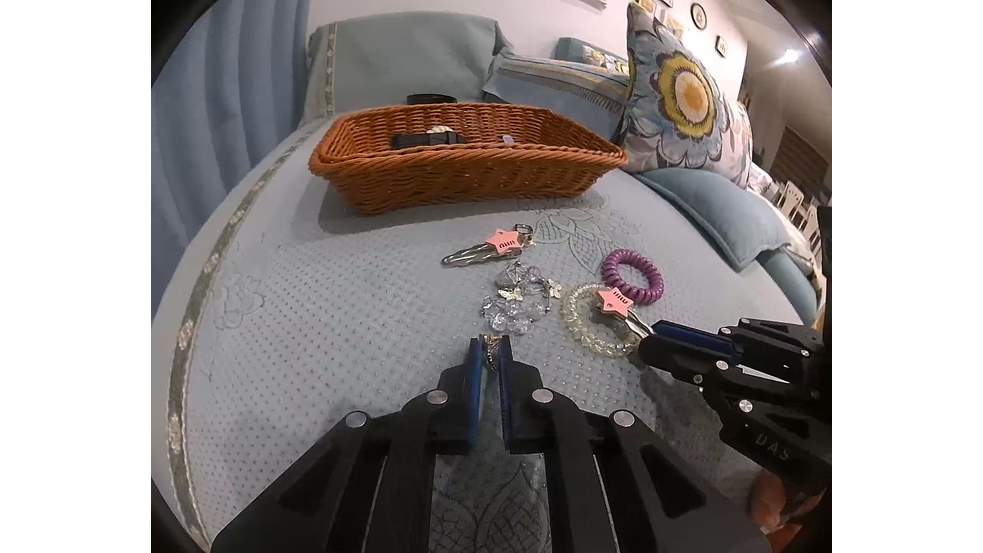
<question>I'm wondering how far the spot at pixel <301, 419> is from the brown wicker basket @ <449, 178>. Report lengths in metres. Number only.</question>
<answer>0.188</answer>
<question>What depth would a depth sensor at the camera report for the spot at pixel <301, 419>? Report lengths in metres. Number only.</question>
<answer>0.088</answer>
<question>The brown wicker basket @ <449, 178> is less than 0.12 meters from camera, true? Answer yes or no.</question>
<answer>no</answer>
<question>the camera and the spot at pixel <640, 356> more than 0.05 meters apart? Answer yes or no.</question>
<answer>yes</answer>
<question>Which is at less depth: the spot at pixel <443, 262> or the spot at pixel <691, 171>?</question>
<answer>spot at pixel <443, 262></answer>
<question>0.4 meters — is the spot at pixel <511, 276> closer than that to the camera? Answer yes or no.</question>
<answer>yes</answer>
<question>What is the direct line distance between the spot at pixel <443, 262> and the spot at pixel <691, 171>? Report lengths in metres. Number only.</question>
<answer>0.502</answer>
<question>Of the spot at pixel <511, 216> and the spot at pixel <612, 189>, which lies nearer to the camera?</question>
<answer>spot at pixel <511, 216></answer>
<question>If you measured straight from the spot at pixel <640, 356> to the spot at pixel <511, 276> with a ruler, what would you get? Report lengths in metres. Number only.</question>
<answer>0.092</answer>
